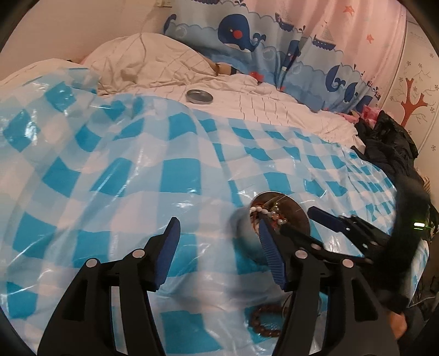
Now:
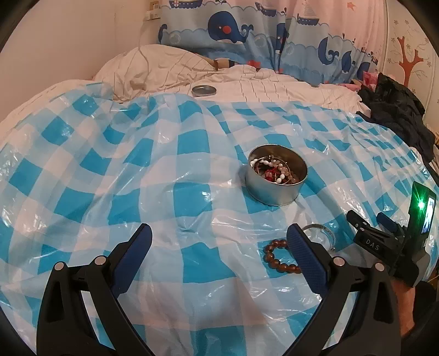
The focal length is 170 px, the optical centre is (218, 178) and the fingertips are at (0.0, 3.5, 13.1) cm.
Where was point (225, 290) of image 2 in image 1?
out of view
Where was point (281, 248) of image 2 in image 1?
[269, 313]
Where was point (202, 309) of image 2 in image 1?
out of view
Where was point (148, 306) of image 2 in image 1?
out of view
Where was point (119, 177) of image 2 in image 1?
[86, 209]
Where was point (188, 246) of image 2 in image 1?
[169, 312]
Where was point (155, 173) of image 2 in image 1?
[130, 214]
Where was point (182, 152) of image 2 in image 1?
[166, 190]
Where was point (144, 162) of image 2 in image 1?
[118, 191]
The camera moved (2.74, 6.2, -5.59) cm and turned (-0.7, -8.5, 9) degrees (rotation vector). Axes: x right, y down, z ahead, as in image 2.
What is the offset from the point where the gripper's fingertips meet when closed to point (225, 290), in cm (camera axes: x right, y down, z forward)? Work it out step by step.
In image 1: out of view, so can't triangulate
Estimated depth ≈ 14.3 cm
Right of the camera ≈ 0.7 cm
Down from the camera ≈ 11.2 cm
Offset = (right, down, depth) - fingertips = (0.7, 11.2, 14.3) - (0.0, 3.5, 13.1) = (0.7, 7.7, 1.2) cm
Between the fingers? no
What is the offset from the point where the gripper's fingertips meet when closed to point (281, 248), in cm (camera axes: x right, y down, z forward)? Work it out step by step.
In image 1: (269, 313)
Lens distortion: too large to triangulate
Estimated depth ≈ 20.0 cm
Right of the camera ≈ 8.5 cm
Down from the camera ≈ 9.2 cm
Offset = (right, down, depth) - fingertips = (8.5, 9.2, 20.0) - (0.0, 3.5, 13.1) = (8.5, 5.7, 6.9) cm
Between the fingers? no
